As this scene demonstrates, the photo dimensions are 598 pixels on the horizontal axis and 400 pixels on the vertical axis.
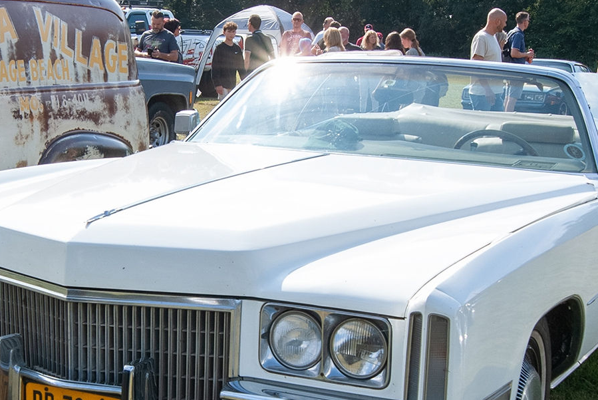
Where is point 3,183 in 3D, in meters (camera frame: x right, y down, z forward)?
(-1.29, -0.07, 3.79)

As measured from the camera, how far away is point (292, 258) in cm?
252

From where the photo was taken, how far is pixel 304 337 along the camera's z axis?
238 cm

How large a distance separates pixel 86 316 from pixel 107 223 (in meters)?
0.29

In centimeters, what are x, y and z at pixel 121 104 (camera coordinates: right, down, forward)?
(-145, -77, 712)

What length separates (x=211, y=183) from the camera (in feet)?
10.4

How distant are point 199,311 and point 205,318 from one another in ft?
0.09

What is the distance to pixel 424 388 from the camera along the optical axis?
2232 millimetres

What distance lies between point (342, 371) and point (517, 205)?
1140 mm

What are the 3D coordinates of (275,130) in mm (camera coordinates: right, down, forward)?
(-112, -322, 4068)

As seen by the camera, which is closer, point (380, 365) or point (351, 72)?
point (380, 365)

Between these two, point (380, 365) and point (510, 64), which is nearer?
point (380, 365)

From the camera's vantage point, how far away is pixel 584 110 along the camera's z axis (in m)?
3.89

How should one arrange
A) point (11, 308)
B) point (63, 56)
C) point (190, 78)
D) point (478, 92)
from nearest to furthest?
point (11, 308) → point (478, 92) → point (63, 56) → point (190, 78)

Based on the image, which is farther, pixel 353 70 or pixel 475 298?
pixel 353 70

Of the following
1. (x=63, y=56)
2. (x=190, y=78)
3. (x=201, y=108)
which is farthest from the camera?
(x=201, y=108)

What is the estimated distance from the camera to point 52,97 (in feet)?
21.2

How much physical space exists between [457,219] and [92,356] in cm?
127

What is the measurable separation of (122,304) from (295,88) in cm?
199

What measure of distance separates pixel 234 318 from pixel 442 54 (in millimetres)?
42662

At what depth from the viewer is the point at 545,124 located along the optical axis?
3.87 m

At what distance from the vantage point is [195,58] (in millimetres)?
23563

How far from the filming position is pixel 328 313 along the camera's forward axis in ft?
7.63
